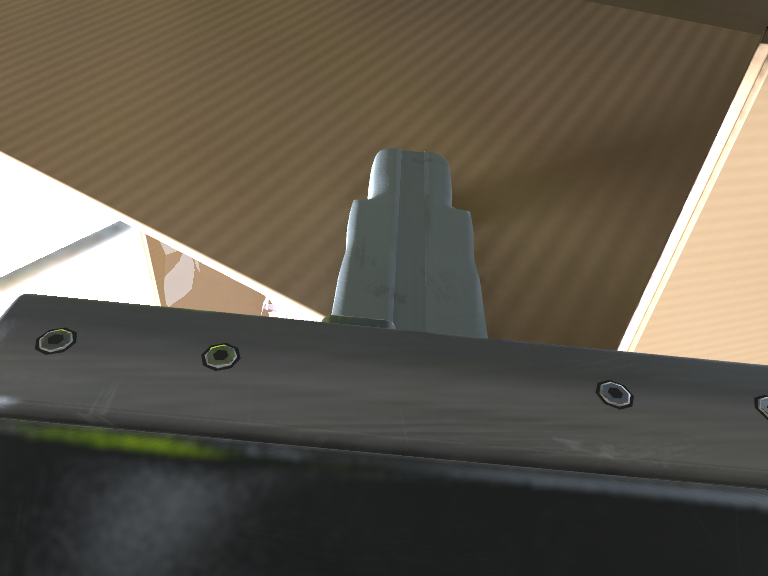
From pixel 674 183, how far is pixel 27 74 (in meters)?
0.25

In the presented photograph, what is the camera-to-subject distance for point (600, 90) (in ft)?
0.71

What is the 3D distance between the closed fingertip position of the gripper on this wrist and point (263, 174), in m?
0.05

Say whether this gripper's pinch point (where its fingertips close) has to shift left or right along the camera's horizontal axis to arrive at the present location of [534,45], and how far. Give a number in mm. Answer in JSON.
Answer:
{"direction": "right", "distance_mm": 57}

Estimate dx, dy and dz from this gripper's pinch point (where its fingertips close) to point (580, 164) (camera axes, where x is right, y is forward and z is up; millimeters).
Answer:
(56, 22, 10)

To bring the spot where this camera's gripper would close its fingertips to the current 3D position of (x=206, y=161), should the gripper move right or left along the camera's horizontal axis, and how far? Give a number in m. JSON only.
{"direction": "left", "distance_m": 0.065}

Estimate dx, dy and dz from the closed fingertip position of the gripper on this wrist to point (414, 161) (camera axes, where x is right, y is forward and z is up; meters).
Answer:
(0.001, -0.012, 0.003)

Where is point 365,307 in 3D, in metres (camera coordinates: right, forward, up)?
(-0.003, 0.101, -0.003)

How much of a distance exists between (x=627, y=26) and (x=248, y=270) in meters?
0.21

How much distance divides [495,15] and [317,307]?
0.19m

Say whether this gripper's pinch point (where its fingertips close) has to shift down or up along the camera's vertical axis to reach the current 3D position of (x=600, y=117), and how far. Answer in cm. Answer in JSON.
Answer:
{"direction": "up", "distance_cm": 3.1}

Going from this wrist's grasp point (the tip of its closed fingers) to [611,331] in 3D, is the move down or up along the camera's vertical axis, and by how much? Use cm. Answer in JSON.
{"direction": "down", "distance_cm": 4.0}

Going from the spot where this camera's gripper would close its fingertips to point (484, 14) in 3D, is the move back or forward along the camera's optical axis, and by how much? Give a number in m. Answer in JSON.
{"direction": "forward", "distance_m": 0.107}

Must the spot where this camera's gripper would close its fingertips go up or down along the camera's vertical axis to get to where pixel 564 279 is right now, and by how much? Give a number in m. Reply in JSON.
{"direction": "down", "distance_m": 0.028}

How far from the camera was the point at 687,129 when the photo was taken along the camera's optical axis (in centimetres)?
19.6

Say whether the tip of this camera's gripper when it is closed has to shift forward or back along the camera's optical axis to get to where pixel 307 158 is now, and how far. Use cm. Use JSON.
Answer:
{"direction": "forward", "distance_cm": 2.7}

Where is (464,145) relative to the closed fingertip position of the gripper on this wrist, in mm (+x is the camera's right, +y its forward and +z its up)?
(20, 31, 18)

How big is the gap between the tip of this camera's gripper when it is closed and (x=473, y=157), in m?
0.04

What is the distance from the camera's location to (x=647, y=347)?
0.36 metres

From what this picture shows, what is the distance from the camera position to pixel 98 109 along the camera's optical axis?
0.697 feet
